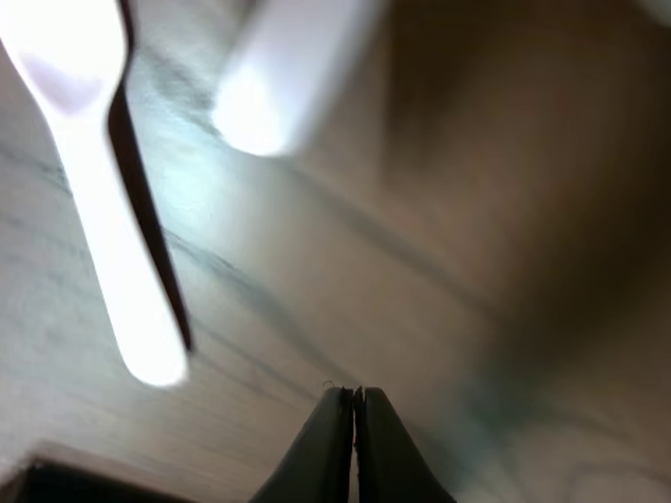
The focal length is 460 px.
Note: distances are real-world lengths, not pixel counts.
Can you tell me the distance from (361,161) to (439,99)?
2.7 centimetres

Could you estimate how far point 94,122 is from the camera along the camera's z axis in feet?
0.389

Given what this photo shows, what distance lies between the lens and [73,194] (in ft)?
0.430

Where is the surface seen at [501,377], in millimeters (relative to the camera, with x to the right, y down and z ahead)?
(76, 58, 205)

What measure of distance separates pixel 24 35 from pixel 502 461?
0.282 metres

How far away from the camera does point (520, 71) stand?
0.120 m

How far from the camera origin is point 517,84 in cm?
12.2

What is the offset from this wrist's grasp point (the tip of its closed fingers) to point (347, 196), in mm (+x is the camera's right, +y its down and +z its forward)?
(2, -51, 44)

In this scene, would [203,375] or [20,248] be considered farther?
[203,375]

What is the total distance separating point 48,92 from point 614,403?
27.0 centimetres

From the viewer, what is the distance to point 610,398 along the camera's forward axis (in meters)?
0.225

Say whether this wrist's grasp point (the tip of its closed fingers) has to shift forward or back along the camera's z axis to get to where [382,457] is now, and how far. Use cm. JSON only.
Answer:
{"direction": "back", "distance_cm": 3.2}

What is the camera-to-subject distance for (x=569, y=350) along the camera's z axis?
0.645 ft

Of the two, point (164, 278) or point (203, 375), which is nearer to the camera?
point (164, 278)

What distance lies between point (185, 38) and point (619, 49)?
0.112m

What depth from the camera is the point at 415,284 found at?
0.539 ft

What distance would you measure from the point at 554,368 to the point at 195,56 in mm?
192

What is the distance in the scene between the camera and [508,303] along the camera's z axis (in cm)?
17.5

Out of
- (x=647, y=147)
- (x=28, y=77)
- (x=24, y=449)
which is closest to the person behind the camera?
(x=28, y=77)

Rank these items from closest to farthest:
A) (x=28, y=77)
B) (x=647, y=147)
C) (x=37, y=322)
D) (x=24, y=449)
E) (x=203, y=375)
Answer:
(x=28, y=77) → (x=647, y=147) → (x=37, y=322) → (x=203, y=375) → (x=24, y=449)

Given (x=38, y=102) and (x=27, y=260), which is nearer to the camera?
(x=38, y=102)

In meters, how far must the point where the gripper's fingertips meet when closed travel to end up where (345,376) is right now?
0.101

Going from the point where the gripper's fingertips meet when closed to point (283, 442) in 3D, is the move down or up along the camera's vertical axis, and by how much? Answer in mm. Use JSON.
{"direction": "down", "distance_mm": 59}

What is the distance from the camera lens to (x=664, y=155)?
139 millimetres

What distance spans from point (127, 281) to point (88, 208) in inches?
1.11

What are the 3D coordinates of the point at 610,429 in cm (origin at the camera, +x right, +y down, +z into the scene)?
(15.2, 9.9, 24.5)

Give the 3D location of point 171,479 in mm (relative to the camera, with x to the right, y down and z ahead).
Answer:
(-85, 118, 235)
